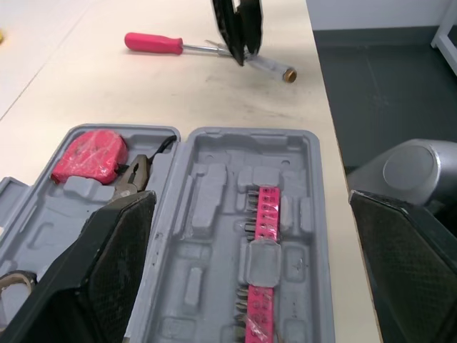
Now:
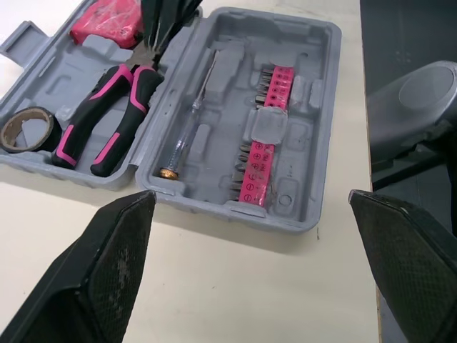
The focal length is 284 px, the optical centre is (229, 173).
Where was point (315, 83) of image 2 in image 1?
[303, 202]
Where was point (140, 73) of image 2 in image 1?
hidden
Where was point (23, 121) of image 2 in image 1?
[3, 289]
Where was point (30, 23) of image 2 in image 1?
[10, 179]
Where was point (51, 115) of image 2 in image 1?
[33, 280]
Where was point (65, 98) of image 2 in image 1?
[47, 253]
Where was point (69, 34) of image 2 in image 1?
[50, 177]
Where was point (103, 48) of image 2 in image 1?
[85, 190]
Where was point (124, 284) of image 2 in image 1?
on the gripper
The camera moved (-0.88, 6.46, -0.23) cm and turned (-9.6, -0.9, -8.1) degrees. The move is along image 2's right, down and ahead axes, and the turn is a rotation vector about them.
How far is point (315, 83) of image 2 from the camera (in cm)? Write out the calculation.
Match in image 1: (303, 202)
Lens distortion: small
Without the rotation = (303, 202) rotated by (9.6, 0.9, 8.1) degrees = (306, 165)
Disparity in y = 165 - 83 = 82 px
Pixels from centre = 165 - 173 = -8 px
Depth = (focal length × move down - pixels from centre × move ahead) / disparity = (284 × 6.46 - (-8) × (-0.23)) / 82 = (1834.64 - 1.84) / 82 = 1832.8 / 82 = 22.4 cm
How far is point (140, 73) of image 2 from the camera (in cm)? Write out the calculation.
Match in image 1: hidden, so can't triangulate
Depth by eye ≈ 22.0 cm
